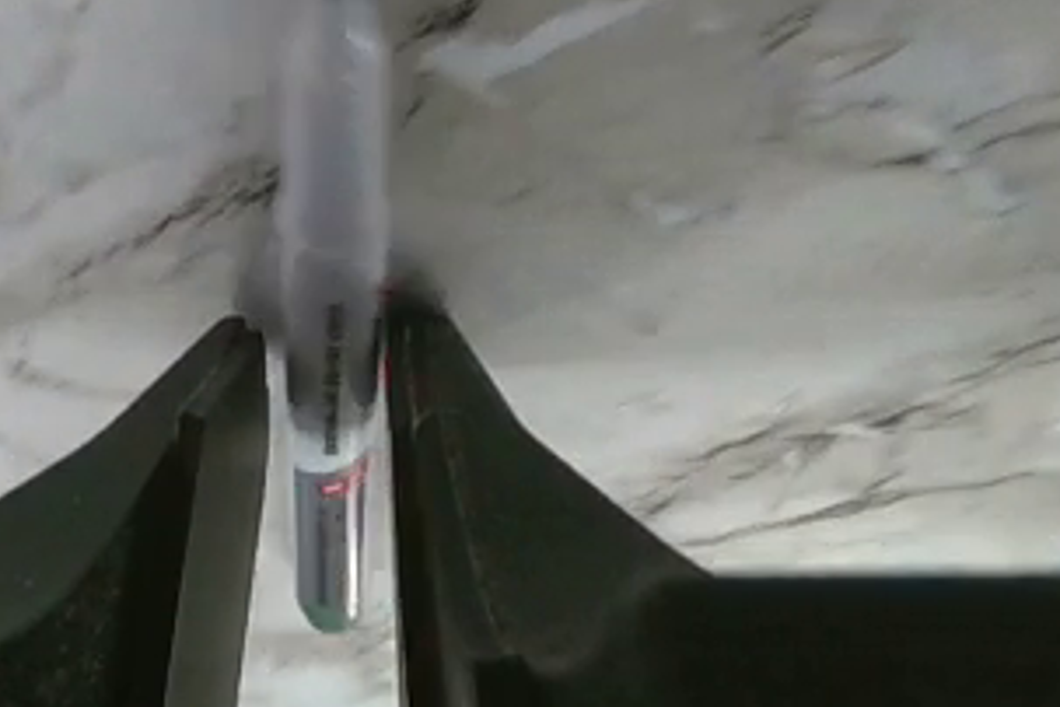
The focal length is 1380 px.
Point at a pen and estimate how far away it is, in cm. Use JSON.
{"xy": [334, 218], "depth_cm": 13.1}
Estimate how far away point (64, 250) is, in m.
0.14
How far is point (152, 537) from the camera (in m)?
0.09
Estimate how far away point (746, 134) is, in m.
0.12
